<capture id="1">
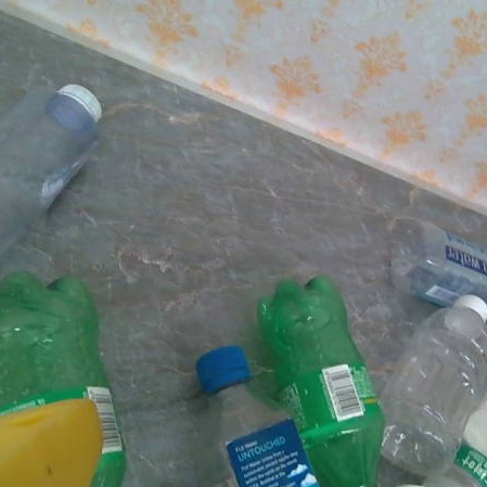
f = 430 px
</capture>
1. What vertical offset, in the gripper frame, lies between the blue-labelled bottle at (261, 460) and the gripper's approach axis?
113 mm down.
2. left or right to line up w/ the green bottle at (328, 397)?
Right.
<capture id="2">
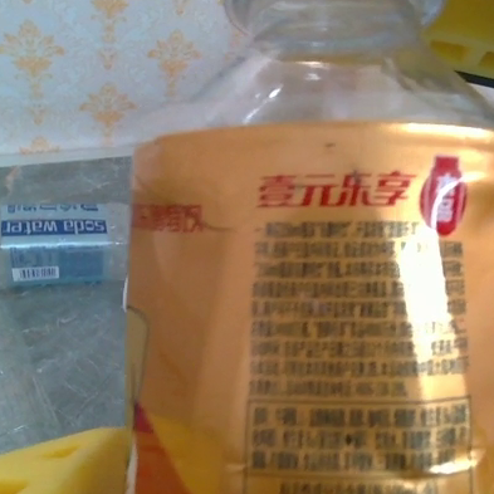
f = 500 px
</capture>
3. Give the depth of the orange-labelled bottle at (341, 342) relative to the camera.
Roughly 61 mm.
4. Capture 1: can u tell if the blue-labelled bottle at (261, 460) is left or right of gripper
Left.
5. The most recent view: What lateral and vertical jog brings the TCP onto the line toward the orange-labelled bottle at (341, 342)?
3 mm right and 37 mm up.
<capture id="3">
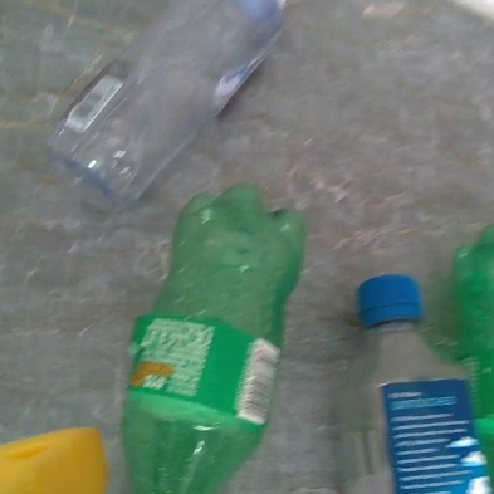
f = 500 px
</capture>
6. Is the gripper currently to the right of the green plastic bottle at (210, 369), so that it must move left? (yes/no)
Yes.
